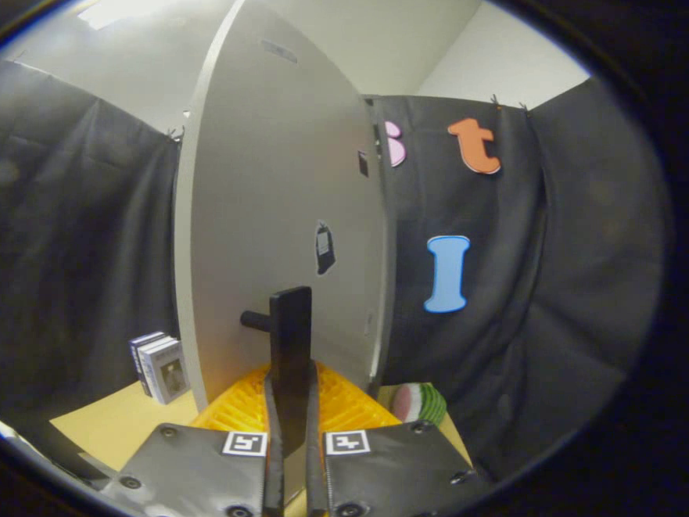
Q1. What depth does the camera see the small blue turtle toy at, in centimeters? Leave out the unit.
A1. no small blue turtle toy in this image

